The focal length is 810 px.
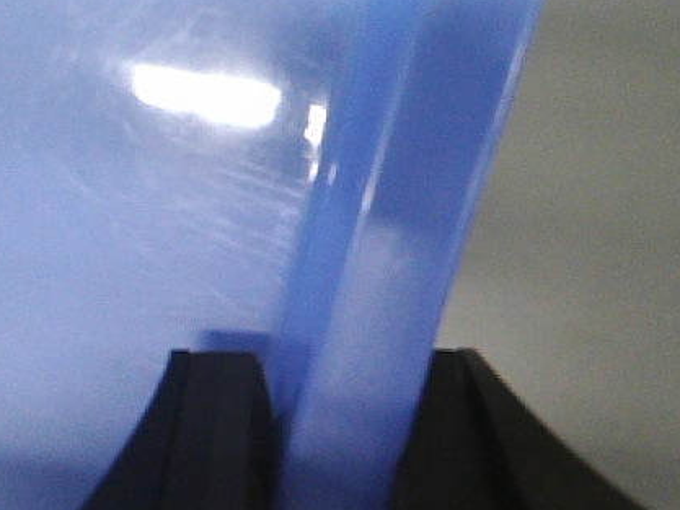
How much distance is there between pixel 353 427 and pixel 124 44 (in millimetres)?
80

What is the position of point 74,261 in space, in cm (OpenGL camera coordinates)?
(-4.7, -0.1, -14.2)

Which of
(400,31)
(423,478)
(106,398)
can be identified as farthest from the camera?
(106,398)

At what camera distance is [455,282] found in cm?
30.8

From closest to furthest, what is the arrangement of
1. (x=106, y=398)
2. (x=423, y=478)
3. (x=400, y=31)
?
1. (x=423, y=478)
2. (x=400, y=31)
3. (x=106, y=398)

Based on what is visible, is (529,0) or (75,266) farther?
(75,266)

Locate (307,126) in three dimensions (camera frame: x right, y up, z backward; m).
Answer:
(-0.006, 0.023, -0.144)

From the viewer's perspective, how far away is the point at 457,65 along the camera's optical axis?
93 mm

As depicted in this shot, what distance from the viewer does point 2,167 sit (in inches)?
5.45

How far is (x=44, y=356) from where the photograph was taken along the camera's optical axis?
0.145 meters

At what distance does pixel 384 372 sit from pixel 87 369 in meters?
0.074

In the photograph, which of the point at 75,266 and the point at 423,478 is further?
the point at 75,266

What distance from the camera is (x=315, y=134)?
14.4 centimetres

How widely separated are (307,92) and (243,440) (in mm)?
73

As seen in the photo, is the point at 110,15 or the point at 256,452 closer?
the point at 256,452

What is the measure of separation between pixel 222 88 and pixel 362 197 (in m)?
0.044

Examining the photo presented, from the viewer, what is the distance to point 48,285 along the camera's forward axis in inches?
5.59

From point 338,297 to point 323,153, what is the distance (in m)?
0.050

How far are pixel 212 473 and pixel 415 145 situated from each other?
1.74 inches

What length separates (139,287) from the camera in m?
0.146

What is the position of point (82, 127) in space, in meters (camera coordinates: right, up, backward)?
(-0.045, 0.022, -0.138)

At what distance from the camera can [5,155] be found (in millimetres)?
138

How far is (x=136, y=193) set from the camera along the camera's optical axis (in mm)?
143
